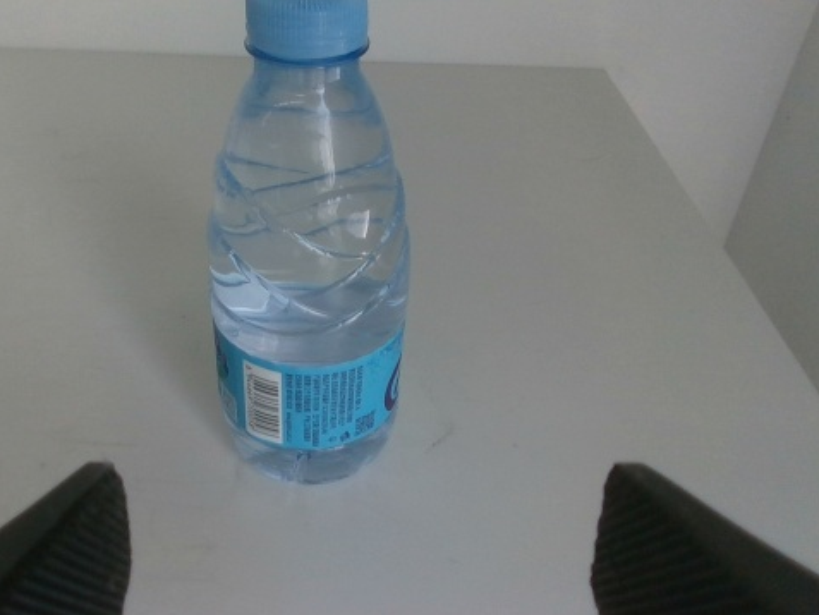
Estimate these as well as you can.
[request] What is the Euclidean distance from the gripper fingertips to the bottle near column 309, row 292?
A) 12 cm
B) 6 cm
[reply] A)
